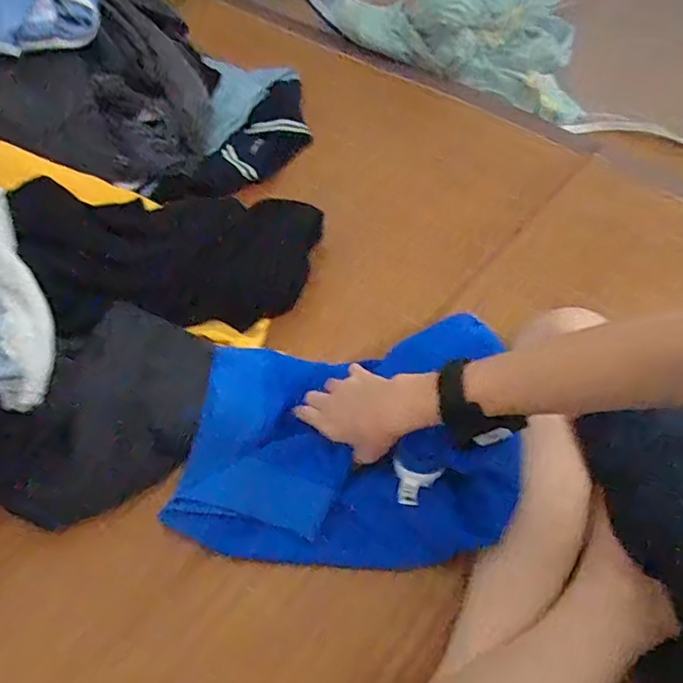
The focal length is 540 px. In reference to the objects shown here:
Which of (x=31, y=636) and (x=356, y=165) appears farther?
(x=356, y=165)

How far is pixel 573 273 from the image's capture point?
2.575ft

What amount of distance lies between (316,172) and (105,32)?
346 mm

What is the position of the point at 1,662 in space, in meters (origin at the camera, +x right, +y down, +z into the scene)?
(-0.317, 0.299, 0.503)

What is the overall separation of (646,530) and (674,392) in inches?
7.81

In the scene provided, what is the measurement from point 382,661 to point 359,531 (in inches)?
4.67

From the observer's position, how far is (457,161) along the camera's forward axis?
2.861 feet

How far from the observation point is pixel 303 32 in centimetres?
108.1

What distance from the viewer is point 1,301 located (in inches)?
22.12

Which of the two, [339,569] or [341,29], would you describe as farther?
[341,29]

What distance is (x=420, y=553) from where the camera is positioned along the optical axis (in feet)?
1.818

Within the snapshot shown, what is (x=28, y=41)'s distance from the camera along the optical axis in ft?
2.340

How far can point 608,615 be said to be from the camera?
0.491 m

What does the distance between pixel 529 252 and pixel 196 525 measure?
595 millimetres

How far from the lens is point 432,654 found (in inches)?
20.35

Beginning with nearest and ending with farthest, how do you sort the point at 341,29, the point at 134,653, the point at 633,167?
1. the point at 134,653
2. the point at 633,167
3. the point at 341,29

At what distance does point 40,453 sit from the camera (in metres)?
0.579

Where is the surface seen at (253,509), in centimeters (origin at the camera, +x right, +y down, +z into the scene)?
(-9.2, 17.6, 56.6)

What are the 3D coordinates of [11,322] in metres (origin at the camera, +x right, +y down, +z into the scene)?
(-0.340, -0.020, 0.557)

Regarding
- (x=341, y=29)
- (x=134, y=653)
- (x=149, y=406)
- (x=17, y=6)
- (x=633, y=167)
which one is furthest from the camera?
(x=341, y=29)

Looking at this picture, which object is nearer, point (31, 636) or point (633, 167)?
point (31, 636)

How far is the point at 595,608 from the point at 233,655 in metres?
0.340

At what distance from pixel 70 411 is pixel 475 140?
72.0cm
